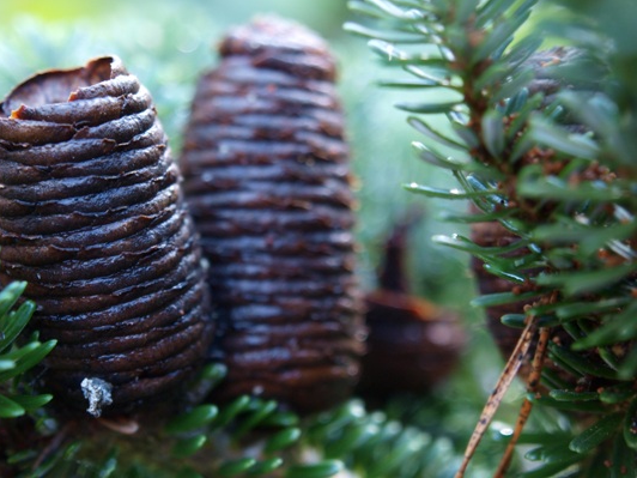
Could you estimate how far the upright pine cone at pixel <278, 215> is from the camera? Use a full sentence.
The camera is separated from the upright pine cone at pixel <278, 215> by 0.212 meters.
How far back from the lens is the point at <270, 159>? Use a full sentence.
The estimated depth of the point at <270, 159> from the camera is 0.214 meters.
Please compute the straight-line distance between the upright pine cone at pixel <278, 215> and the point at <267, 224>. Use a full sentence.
The distance from the upright pine cone at pixel <278, 215> to the point at <267, 224> is 0.003 meters.
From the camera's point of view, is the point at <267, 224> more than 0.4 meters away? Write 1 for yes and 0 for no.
0
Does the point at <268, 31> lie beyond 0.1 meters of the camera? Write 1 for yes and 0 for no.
1
